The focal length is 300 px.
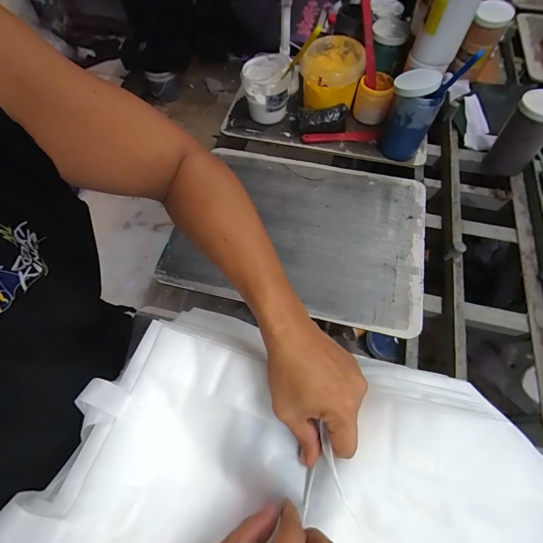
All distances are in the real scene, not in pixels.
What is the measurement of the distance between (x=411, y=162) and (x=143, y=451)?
82.1 cm

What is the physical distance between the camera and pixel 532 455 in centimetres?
23.3

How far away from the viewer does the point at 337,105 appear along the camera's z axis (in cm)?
77.7

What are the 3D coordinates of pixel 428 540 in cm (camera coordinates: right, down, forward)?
(12.4, 21.3, 23.8)

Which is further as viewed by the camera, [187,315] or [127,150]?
[187,315]

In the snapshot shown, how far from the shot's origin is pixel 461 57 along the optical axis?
0.882 meters

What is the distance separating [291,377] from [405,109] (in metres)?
0.665

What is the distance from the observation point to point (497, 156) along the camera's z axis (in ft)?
2.497

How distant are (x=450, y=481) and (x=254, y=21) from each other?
1.236 m

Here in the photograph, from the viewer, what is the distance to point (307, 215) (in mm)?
710

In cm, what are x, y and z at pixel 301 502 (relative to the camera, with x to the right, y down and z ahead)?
(2.8, 20.9, 27.3)

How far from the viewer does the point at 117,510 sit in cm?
28.2

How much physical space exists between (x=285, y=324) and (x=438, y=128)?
873mm

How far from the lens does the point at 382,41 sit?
76.8cm

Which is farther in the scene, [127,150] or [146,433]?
[146,433]

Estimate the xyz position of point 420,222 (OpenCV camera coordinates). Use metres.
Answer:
(0.347, -0.114, 0.699)

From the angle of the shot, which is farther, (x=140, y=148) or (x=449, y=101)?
(x=449, y=101)

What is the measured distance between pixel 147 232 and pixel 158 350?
1445mm

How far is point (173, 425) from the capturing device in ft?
1.053

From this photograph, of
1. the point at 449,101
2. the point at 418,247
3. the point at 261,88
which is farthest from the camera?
the point at 449,101

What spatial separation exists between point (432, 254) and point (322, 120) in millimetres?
893

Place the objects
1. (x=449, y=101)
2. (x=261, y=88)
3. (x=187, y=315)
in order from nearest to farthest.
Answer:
(x=187, y=315)
(x=261, y=88)
(x=449, y=101)

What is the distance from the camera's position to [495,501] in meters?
0.229
